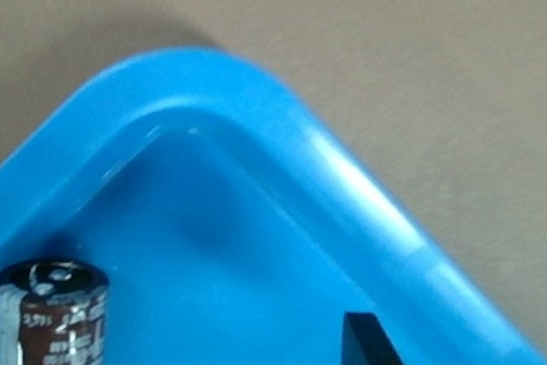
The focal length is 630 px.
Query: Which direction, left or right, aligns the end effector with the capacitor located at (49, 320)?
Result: Left.
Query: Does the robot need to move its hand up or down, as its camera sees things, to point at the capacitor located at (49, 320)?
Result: Up.
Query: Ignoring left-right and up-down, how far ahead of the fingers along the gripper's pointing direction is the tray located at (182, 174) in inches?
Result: 0.6 inches.
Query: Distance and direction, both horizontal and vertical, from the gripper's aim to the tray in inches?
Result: 0.3 inches to the right, then 1.7 inches up.
